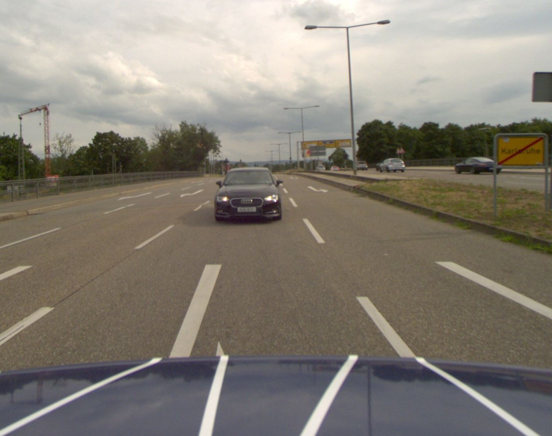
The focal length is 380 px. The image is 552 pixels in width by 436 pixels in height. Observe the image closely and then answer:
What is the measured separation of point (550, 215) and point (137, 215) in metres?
11.1

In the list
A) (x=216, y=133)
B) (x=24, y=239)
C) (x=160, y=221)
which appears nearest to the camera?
(x=24, y=239)

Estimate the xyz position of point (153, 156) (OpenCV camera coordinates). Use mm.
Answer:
(-25619, -12579, 74948)

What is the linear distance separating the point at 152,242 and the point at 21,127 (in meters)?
33.0

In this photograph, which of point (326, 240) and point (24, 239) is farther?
point (24, 239)

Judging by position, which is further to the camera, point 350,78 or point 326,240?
point 350,78

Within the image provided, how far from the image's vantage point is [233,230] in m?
9.42

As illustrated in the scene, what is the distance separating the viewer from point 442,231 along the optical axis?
9.03 m

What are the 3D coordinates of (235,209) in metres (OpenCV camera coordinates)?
(-1.07, -0.22, 9.46)

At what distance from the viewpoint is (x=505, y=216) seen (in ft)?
30.0

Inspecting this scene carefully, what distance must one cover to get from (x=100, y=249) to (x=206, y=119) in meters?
62.2

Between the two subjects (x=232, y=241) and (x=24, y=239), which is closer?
(x=232, y=241)

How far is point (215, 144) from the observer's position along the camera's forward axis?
6782 centimetres

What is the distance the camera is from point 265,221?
34.8 feet

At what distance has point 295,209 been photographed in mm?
13155

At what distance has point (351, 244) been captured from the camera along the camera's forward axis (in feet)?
25.5

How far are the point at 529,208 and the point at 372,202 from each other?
5.29 metres

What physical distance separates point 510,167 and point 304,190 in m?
12.6

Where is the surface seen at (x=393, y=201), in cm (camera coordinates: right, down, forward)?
(374, -61, 1327)

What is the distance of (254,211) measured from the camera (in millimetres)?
9604

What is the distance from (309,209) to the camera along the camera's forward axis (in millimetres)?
13141

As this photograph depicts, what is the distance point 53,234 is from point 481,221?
34.2ft

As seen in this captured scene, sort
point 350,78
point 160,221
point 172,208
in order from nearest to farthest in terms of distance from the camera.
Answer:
1. point 160,221
2. point 172,208
3. point 350,78
